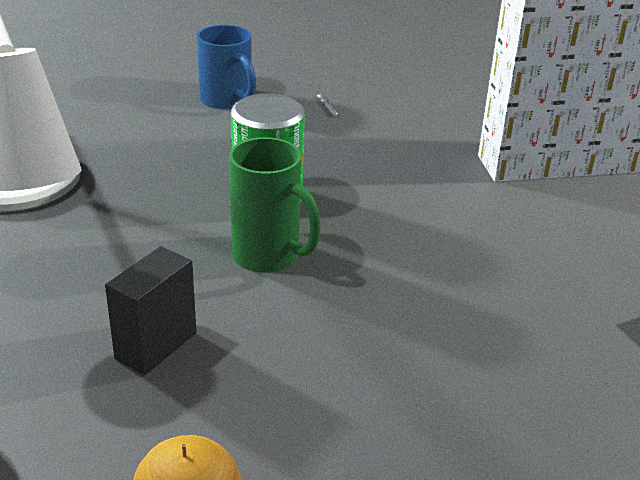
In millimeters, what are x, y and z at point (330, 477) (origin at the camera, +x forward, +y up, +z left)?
(674, -176, -8)

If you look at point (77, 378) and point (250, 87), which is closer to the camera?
point (77, 378)

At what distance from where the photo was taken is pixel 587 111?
993 mm

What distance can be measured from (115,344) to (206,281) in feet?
0.428

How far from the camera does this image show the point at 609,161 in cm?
103.8

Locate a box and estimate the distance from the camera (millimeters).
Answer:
(151, 309), 728 millimeters

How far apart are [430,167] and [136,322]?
1.477 feet

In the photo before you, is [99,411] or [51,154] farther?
[99,411]

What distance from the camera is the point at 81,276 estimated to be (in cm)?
86.1

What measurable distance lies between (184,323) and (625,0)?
1.800ft

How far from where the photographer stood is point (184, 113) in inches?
44.75

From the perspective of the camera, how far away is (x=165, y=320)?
29.56 inches

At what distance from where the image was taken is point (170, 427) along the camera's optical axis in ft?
2.327

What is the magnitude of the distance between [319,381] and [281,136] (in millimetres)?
264

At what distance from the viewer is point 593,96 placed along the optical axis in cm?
98.3

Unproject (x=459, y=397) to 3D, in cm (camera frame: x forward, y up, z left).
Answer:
(74.7, -12.9, -11.4)

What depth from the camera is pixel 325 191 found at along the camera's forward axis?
0.999m
